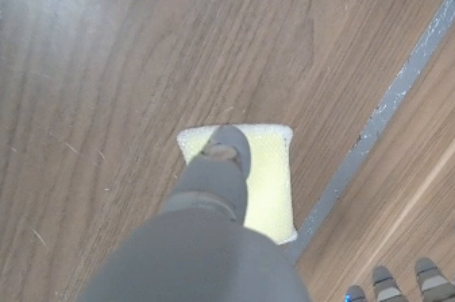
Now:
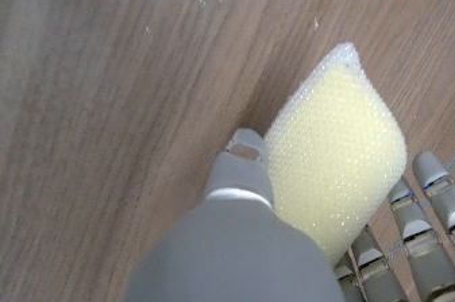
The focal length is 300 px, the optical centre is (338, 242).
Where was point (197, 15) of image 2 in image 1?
out of view
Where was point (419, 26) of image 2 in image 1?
[200, 24]
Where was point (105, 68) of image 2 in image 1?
out of view
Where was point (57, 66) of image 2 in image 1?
out of view
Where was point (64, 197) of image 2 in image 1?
out of view
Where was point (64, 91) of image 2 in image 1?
out of view
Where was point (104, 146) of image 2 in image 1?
out of view
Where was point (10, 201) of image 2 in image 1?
out of view
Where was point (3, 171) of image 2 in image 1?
out of view
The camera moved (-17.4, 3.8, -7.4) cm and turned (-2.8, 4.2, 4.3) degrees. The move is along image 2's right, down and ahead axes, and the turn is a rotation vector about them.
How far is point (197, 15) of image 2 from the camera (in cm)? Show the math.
Same point in image 1: out of view, so can't triangulate
Estimated depth: about 17.4 cm
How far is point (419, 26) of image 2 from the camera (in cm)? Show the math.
Same point in image 1: (200, 24)
Lens distortion: small, but non-square pixels can throw off triangulation
Estimated depth: about 24.7 cm
